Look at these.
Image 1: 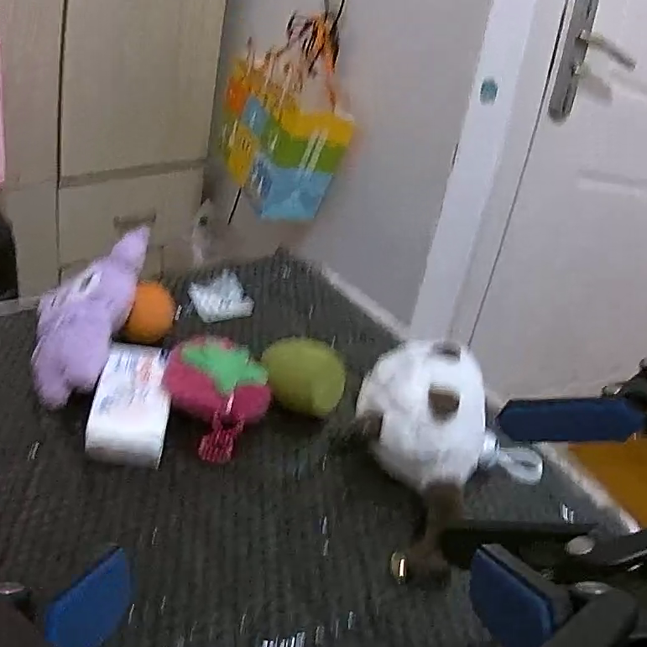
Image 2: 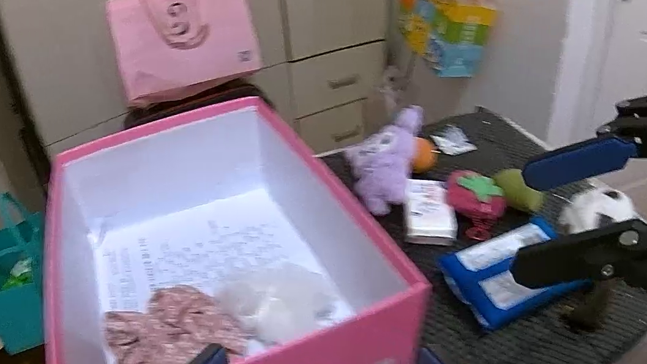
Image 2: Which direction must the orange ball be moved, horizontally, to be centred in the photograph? left
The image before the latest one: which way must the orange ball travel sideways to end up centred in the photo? right
